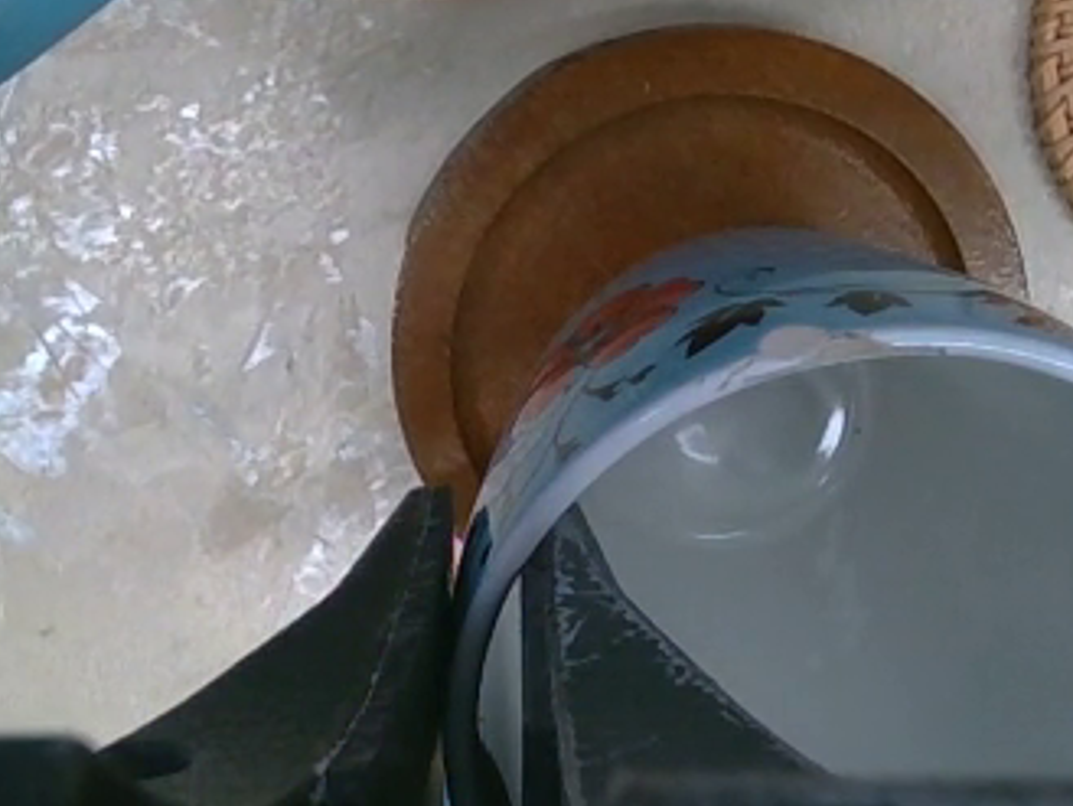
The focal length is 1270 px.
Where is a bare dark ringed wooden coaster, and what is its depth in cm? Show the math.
Pixel: (653, 141)
Edge pixels: (392, 335), (941, 116)
Size in pixels = √((941 - 392)² + (335 - 116)²) = 591 px
Actual size ≈ 9.8 cm
Distance = focal length × actual size / size in pixels = 1270 × 9.8 / 591 = 21.1 cm
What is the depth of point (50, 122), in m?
0.209
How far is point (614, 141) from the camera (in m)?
0.207
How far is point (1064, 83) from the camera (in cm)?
21.5
